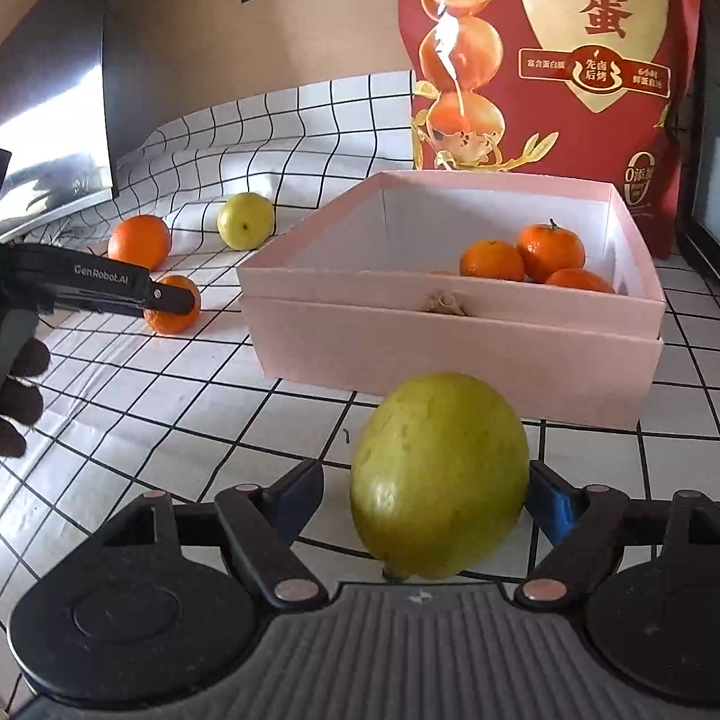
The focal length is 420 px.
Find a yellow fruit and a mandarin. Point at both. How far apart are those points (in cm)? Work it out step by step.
Yellow fruit: pixel (439, 469), depth ≈ 10.2 cm
Mandarin: pixel (549, 247), depth ≈ 25.9 cm
Offset across the image ≈ 13.0 cm
Depth offset = 25.9 - 10.2 = 15.7 cm
Distance = √(offset across the image² + depth offset²) = √(13.0² + 15.7²) = 20.4 cm
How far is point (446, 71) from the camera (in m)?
0.295
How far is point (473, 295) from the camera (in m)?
0.163
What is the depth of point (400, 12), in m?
0.287
